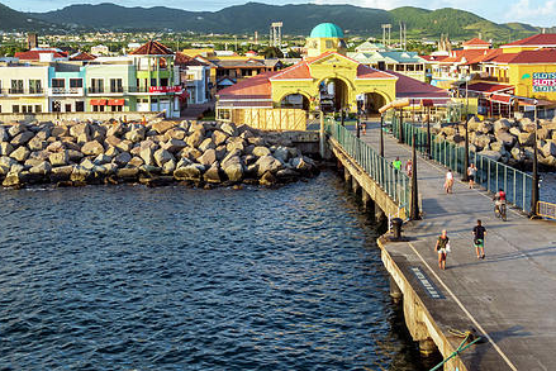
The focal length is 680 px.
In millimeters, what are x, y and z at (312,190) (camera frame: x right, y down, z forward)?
(3229, 429, 65959)

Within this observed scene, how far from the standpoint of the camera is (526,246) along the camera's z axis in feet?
115

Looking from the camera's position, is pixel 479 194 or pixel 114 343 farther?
pixel 479 194

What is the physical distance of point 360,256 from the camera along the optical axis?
44.2m

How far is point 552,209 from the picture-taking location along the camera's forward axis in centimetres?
4109

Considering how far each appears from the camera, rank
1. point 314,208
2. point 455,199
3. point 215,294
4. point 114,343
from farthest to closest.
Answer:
1. point 314,208
2. point 455,199
3. point 215,294
4. point 114,343

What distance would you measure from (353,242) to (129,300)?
17.2m

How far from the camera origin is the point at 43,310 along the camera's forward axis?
34.6 m

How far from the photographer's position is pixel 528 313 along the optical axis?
26.2 m

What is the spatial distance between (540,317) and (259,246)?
22.9 m

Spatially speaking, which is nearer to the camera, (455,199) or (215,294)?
(215,294)

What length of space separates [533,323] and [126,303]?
65.4ft

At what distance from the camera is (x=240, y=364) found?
29.2 meters

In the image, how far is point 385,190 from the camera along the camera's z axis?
4811cm

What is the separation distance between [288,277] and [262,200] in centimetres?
2128

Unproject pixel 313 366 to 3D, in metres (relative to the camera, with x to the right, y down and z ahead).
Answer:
(1.41, 7.32, 28.76)

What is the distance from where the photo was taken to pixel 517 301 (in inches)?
1079

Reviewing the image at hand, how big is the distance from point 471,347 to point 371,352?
7277 millimetres

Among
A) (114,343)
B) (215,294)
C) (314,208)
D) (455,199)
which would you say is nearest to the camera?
(114,343)

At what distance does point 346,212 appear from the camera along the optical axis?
56.6m

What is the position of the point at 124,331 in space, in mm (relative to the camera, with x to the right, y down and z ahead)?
(-7151, 6740, 32304)

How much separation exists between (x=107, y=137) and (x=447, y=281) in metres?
54.1

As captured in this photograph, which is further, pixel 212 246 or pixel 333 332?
pixel 212 246
